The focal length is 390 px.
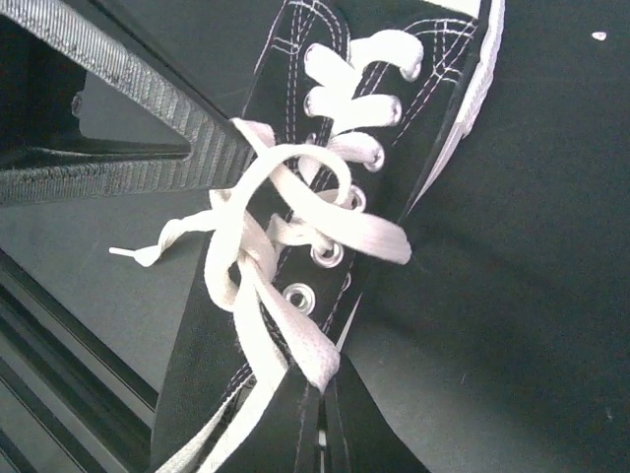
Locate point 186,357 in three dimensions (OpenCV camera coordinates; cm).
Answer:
(-4.8, 4.6, 14.9)

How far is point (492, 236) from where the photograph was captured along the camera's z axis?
5.85 inches

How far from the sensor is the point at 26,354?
217mm

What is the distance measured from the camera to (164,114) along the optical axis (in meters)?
0.099

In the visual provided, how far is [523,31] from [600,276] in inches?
3.93

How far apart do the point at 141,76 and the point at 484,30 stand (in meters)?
0.107

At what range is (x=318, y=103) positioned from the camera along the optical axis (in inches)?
5.11

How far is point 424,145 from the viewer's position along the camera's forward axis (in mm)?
129

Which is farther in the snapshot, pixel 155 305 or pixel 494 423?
pixel 155 305

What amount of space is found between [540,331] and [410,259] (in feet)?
0.175

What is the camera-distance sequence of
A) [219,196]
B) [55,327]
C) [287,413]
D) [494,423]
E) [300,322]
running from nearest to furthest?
[287,413] < [300,322] < [219,196] < [494,423] < [55,327]

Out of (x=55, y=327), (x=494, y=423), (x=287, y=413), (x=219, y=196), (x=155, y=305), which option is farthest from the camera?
(x=55, y=327)

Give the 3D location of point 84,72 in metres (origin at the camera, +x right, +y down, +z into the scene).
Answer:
(-0.072, -0.052, 0.121)

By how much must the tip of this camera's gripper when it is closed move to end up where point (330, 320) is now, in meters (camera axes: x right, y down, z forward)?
(0.003, -0.009, 0.017)

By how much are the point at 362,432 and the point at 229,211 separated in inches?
2.69

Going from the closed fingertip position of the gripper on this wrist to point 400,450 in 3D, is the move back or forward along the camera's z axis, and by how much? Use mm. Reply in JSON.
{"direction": "back", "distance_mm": 43}

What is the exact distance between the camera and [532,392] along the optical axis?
139 mm

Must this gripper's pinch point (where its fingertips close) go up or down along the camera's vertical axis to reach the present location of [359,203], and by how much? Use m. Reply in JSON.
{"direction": "up", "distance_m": 0.044}

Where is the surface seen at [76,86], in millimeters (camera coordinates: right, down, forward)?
(-74, -48, 120)

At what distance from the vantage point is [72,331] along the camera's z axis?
0.705 feet

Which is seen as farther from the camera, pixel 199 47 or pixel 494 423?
pixel 199 47

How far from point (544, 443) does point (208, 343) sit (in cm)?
12.8

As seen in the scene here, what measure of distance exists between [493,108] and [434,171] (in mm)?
44

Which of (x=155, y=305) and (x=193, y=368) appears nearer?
(x=193, y=368)

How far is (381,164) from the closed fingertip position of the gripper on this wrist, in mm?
64

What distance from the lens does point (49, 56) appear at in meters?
0.103

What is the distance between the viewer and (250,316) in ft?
0.336
